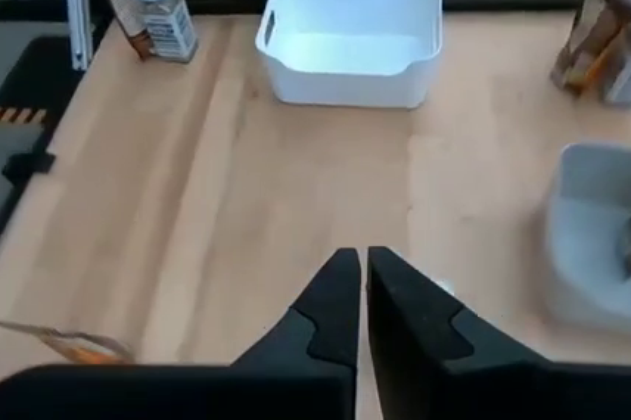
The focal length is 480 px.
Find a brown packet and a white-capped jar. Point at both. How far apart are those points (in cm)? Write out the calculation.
Brown packet: at (127, 6), depth ≈ 55.6 cm
White-capped jar: at (167, 18), depth ≈ 55.9 cm
Difference in the image plane ≈ 4.8 cm
Depth difference = 55.9 - 55.6 = 0.3 cm
Distance = √(difference in the image plane² + depth difference²) = √(4.8² + 0.3²) = 4.8 cm
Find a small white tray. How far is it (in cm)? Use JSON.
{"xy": [618, 179], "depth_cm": 42.3}
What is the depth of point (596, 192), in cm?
44.1
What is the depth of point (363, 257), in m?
0.419
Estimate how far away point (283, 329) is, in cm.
6.7
